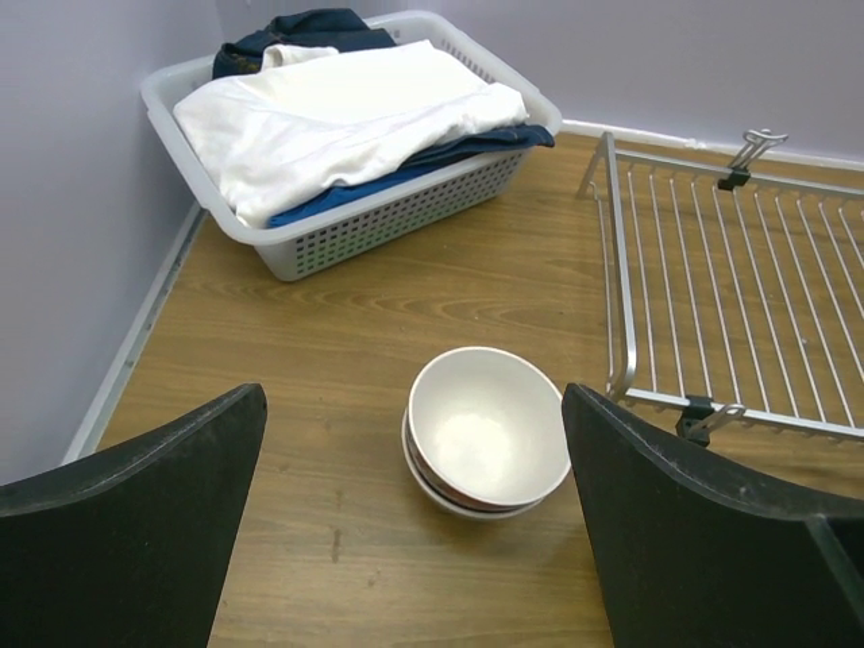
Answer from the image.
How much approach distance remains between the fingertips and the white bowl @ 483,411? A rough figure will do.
About 13 centimeters.

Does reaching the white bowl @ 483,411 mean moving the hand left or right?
Right.

